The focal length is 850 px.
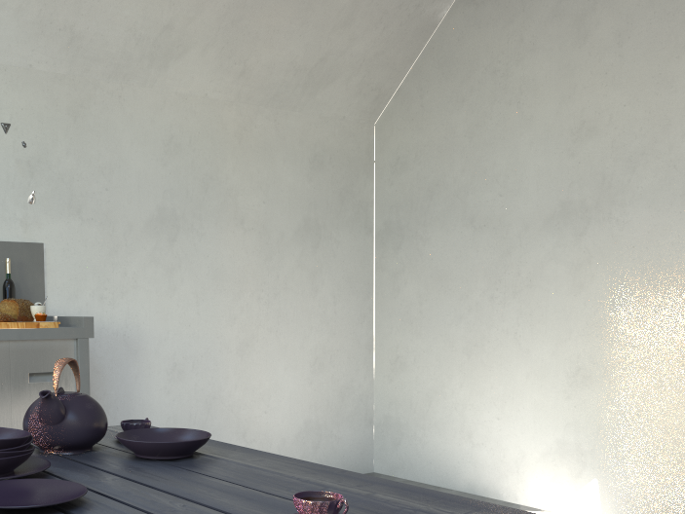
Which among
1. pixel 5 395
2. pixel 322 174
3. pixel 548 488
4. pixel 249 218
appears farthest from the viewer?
pixel 322 174

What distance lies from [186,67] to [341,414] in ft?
7.90

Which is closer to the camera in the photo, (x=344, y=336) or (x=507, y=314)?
(x=507, y=314)

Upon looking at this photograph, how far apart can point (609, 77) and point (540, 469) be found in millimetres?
2115

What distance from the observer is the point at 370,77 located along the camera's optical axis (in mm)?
5638

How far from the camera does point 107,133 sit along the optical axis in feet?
15.1

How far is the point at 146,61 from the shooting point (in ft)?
15.3

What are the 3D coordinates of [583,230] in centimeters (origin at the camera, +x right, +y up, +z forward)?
(126, 12, 483)

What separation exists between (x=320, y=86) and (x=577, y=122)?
1516 millimetres

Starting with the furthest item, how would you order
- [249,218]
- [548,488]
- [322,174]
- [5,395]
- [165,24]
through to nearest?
[322,174] > [249,218] > [548,488] > [165,24] > [5,395]

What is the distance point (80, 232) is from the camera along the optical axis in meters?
4.44

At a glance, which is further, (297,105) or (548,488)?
(297,105)

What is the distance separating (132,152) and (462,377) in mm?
2383

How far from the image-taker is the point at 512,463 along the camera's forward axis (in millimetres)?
5058

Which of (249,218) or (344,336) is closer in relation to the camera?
(249,218)

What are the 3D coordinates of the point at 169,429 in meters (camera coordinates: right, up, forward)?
(-0.43, -0.43, 2.06)

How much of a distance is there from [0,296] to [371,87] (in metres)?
2.78

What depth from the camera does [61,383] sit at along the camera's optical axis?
3.75 meters

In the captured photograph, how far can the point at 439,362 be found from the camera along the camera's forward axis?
5482mm

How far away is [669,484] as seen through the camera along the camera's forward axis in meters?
4.40

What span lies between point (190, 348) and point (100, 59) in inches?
64.9

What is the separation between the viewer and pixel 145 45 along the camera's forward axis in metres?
4.58

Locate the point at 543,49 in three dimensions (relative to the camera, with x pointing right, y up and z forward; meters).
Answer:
(1.08, 1.11, 5.07)
